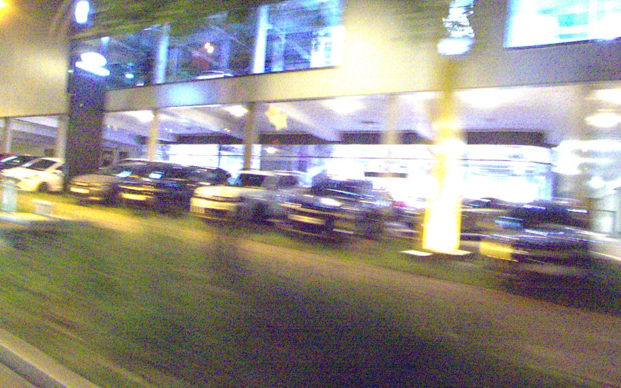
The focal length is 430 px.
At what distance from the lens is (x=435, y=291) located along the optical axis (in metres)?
6.78

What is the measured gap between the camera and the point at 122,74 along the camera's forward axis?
101 feet

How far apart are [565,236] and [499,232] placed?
1091mm

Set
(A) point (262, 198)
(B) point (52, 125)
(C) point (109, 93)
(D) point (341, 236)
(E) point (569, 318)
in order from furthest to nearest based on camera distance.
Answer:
(B) point (52, 125), (C) point (109, 93), (A) point (262, 198), (D) point (341, 236), (E) point (569, 318)

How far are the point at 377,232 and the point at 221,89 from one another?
9420 millimetres

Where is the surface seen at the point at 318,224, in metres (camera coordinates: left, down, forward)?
(-0.19, 0.67, 9.77)

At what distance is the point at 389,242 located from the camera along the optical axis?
12.3 meters

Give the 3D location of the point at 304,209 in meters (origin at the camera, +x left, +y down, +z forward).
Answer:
(0.13, 0.33, 9.97)

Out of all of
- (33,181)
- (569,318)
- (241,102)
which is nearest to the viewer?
(241,102)

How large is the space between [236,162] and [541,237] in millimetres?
5709

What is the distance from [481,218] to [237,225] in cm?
1165

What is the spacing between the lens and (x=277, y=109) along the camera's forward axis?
1853 cm

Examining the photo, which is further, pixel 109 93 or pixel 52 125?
pixel 52 125

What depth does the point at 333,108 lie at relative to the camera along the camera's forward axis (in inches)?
766

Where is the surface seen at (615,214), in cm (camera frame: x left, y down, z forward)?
(-2773, 179, 3840)

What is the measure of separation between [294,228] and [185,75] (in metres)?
5.28

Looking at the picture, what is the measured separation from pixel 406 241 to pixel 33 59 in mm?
24671

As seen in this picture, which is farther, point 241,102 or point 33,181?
point 33,181

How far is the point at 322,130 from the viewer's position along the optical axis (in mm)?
22927

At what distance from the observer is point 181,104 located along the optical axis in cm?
1911

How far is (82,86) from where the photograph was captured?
17.8 metres

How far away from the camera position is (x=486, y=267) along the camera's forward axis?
9753mm

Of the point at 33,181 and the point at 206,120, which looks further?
the point at 206,120
